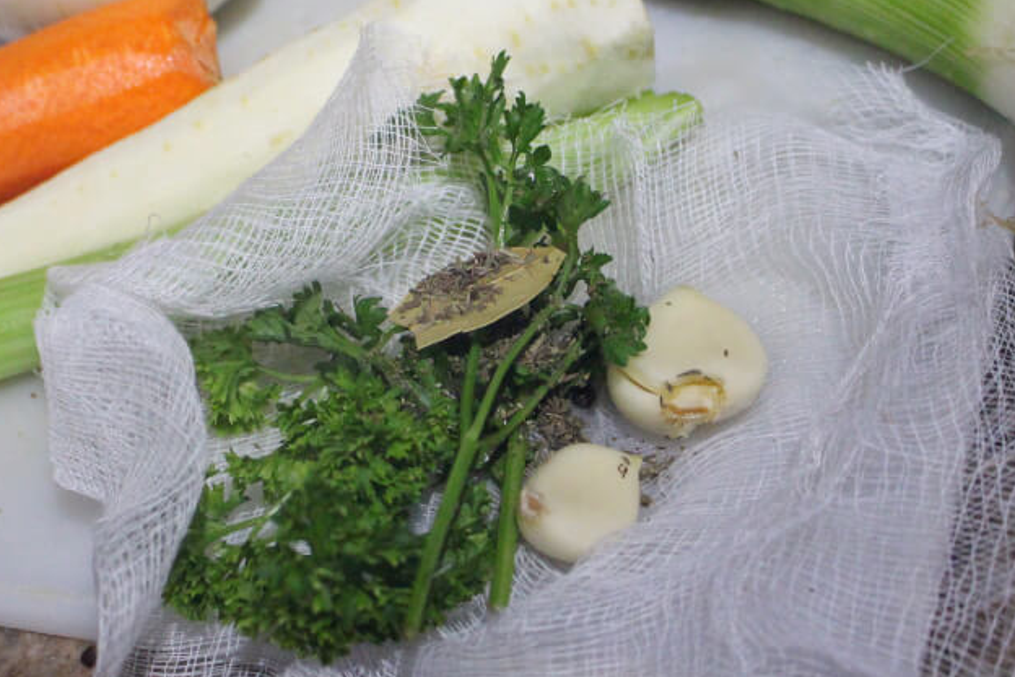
Input: Of the two, the bundle of herbs and the parsnip, which is closest to the camera?
Output: The bundle of herbs.
Input: Looking at the peeled garlic clove located at (690, 366), how wide is it (inches)?
Output: Approx. 1.0in.
Input: Can the hand, opened 3in, get around the bundle of herbs?
Output: Yes.
